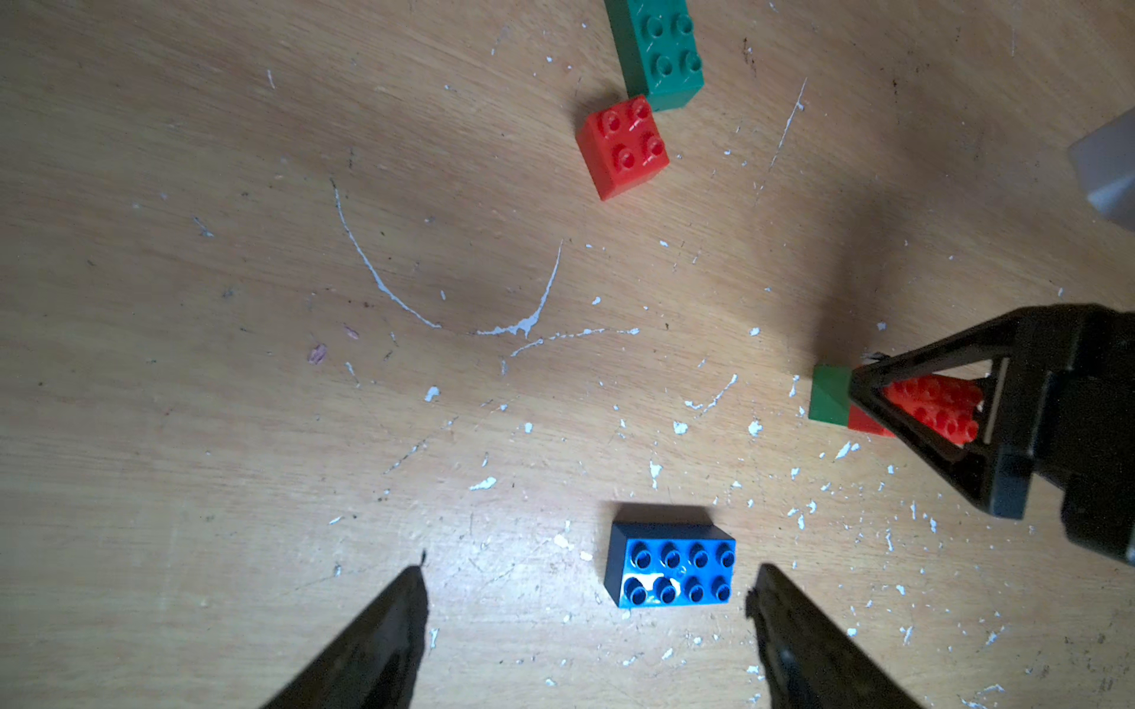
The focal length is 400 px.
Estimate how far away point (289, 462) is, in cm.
16.2
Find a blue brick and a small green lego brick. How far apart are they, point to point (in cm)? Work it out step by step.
Blue brick: at (668, 562), depth ≈ 19.8 cm
Small green lego brick: at (652, 25), depth ≈ 19.0 cm
Offset in the image plane ≈ 24.5 cm
Depth offset = 19.8 - 19.0 = 0.8 cm
Distance = √(offset in the image plane² + depth offset²) = √(24.5² + 0.8²) = 24.5 cm
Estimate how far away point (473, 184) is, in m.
0.18
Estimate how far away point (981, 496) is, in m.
0.13
